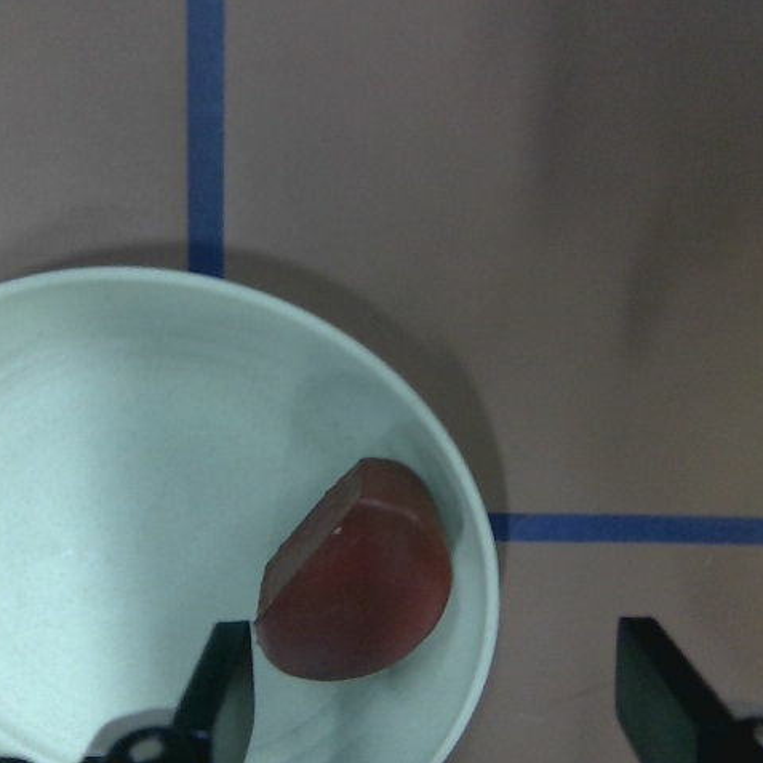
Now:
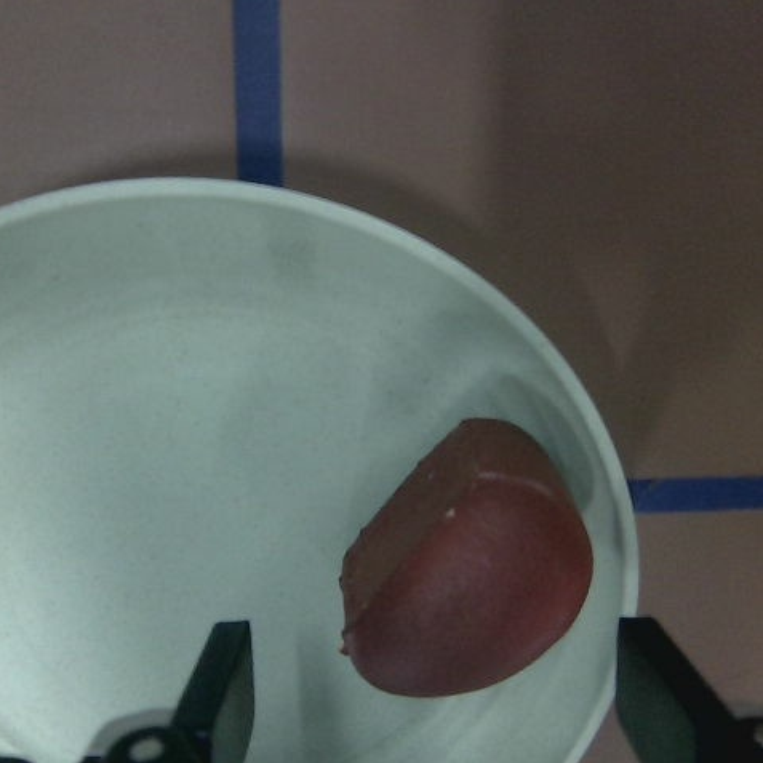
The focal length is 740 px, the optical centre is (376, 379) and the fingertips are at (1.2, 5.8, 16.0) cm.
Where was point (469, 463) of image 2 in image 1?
[355, 491]
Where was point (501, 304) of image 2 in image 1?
[383, 370]
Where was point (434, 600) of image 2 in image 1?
[325, 600]
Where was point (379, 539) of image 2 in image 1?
[290, 552]
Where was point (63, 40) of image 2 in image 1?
[55, 156]
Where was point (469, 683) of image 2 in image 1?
[355, 671]
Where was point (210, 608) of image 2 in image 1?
[154, 605]
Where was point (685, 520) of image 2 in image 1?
[551, 549]
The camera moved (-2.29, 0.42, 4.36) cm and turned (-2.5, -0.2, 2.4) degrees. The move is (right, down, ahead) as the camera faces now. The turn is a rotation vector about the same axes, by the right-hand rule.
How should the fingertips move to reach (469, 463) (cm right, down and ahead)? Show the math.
In image 1: (355, 491)
Lens distortion: small
With the camera's turn undone = (355, 491) rotated by (2.5, 0.2, -2.4) degrees = (362, 459)
Parallax in x = 362 - 469 = -107 px
Pixels from centre = 362 - 376 = -14 px
Depth = (focal length · move right - pixels from centre · move ahead) / parallax = (740 · (-2.29) - (-14) · 4.36) / (-107) = (-1694.6 - (-61.04)) / (-107) = -1633.56 / (-107) = 15.3 cm
Right of the camera = (x - centre x) · depth / focal length = (469 - 376) · 15.3 / 740 = 1.9 cm
Down from the camera = (y - centre y) · depth / focal length = (463 - 379) · 15.3 / 740 = 1.7 cm
From the fingertips = (right, down, depth) - fingertips = (1.9, 1.7, 15.3) - (1.2, 5.8, 16.0) = (0.7, -4.1, -0.7) cm
If I closed now, would that point be between the fingertips? no
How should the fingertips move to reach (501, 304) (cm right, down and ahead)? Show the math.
In image 1: (383, 370)
Lens distortion: small
With the camera's turn undone = (383, 370) rotated by (2.5, 0.2, -2.4) degrees = (385, 337)
Parallax in x = 385 - 501 = -116 px
Pixels from centre = 385 - 376 = 9 px
Depth = (focal length · move right - pixels from centre · move ahead) / parallax = (740 · (-2.29) - 9 · 4.36) / (-116) = (-1694.6 - 39.24) / (-116) = -1733.84 / (-116) = 14.9 cm
Right of the camera = (x - centre x) · depth / focal length = (501 - 376) · 14.9 / 740 = 2.5 cm
Down from the camera = (y - centre y) · depth / focal length = (304 - 379) · 14.9 / 740 = -1.5 cm
From the fingertips = (right, down, depth) - fingertips = (2.5, -1.5, 14.9) - (1.2, 5.8, 16.0) = (1.3, -7.3, -1.1) cm
If I closed now, would that point be between the fingertips? no
